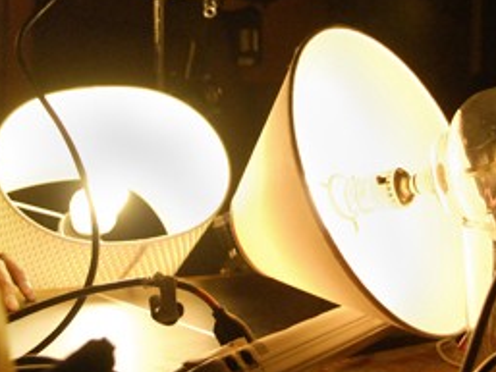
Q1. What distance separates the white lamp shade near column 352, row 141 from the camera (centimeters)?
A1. Around 87.7 centimeters.

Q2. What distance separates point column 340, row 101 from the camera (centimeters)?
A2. Around 88.1 centimeters.

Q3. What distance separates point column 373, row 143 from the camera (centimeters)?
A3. Around 89.1 centimeters.

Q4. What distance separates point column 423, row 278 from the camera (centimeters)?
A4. Around 87.4 centimeters.

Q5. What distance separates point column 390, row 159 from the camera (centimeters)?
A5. Around 89.3 centimeters.

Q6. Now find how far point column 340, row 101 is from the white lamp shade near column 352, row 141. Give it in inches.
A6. Around 1.4 inches.

